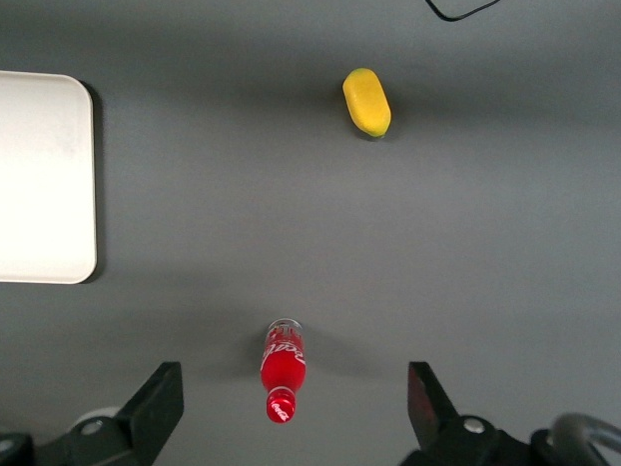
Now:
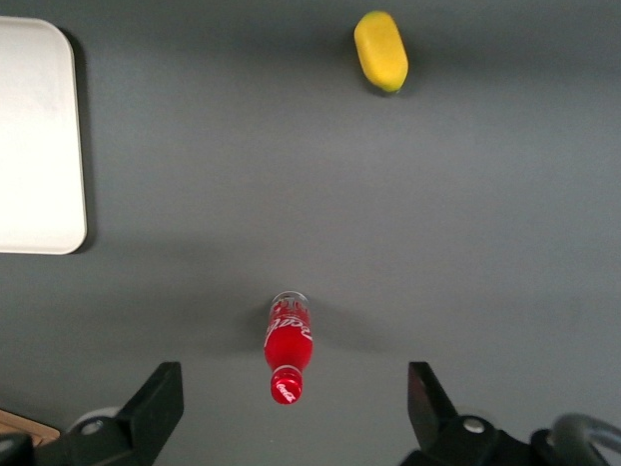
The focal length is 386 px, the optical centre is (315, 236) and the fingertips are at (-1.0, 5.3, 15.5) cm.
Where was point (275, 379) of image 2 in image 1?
[270, 400]
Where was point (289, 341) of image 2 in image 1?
[283, 364]
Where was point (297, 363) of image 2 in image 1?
[290, 385]
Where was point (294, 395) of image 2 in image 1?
[287, 414]
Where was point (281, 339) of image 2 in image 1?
[276, 362]
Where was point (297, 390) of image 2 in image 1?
[290, 409]
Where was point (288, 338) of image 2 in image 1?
[282, 361]
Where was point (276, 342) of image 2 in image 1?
[271, 365]
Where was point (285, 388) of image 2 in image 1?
[279, 407]
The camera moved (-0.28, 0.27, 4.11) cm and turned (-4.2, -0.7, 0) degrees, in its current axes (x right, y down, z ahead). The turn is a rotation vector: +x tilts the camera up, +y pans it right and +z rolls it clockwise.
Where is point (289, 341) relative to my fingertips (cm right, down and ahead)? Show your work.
Match in image 1: (283, 364)
Lens distortion: small
Corrected for the turn = (283, 364) rotated by (4.2, 0.7, 0) degrees = (288, 333)
Parallax in y = 333 - 341 = -8 px, too small to triangulate
Estimated depth ~ 38.4 cm
Right of the camera = (x - centre x) * depth / focal length = (289 - 315) * 38.4 / 386 = -2.6 cm
Down from the camera = (y - centre y) * depth / focal length = (341 - 236) * 38.4 / 386 = 10.4 cm
From the fingertips = (right, down, depth) - fingertips = (-2.6, 10.4, 38.4) - (-1.0, 5.3, 15.5) = (-1.6, 5.1, 22.9) cm
If I closed now, would that point be between the fingertips? no
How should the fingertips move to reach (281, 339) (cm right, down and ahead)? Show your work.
Match in image 1: (276, 362)
Lens distortion: small
Corrected for the turn = (276, 362) rotated by (4.2, 0.7, 0) degrees = (282, 331)
Parallax in y = 331 - 339 = -8 px, too small to triangulate
Estimated depth ~ 38.6 cm
Right of the camera = (x - centre x) * depth / focal length = (281 - 315) * 38.6 / 386 = -3.4 cm
Down from the camera = (y - centre y) * depth / focal length = (339 - 236) * 38.6 / 386 = 10.3 cm
From the fingertips = (right, down, depth) - fingertips = (-3.4, 10.3, 38.6) - (-1.0, 5.3, 15.5) = (-2.4, 5.0, 23.1) cm
If I closed now, would that point be between the fingertips? no
